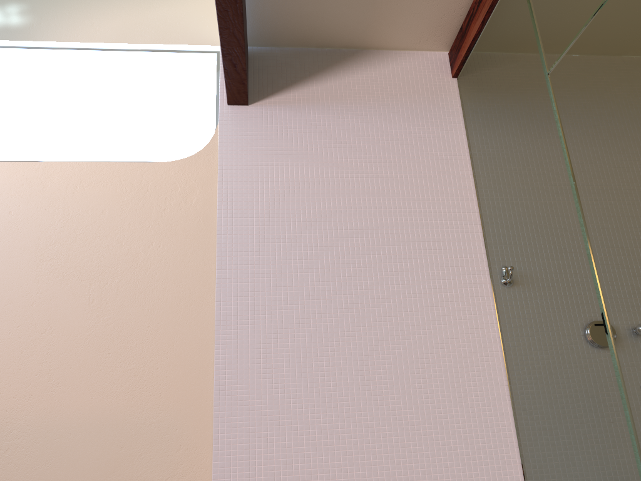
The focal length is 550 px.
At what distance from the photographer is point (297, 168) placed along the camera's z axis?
2.29 metres

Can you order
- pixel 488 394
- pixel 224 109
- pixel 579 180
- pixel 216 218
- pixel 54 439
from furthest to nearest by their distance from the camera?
pixel 224 109 > pixel 216 218 > pixel 488 394 > pixel 54 439 > pixel 579 180

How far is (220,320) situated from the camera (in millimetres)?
2034

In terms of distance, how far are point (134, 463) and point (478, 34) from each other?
2099 millimetres

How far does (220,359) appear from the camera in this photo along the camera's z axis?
6.53ft

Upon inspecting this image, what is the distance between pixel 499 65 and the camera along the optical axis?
6.85 feet

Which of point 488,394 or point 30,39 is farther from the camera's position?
point 30,39

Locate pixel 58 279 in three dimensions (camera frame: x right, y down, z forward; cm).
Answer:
(-96, 6, 204)

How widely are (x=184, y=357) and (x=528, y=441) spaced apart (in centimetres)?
123

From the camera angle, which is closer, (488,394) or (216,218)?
(488,394)

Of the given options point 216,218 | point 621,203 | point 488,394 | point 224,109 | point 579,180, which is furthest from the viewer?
point 224,109

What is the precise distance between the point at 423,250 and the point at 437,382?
519 millimetres

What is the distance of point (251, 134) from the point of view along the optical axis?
2.34 meters

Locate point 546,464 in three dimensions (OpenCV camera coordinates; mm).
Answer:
(729, 651, 1792)

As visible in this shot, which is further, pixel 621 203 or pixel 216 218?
pixel 216 218

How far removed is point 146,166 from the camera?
224cm

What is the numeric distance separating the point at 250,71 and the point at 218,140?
39 centimetres

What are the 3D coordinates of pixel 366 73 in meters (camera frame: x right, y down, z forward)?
(0.21, -0.86, 2.52)

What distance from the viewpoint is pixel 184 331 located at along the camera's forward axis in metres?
2.01

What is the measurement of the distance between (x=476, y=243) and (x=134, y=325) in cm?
136

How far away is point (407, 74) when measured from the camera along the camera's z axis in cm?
254

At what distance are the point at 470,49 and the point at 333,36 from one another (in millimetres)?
604

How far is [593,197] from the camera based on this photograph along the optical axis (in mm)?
1493
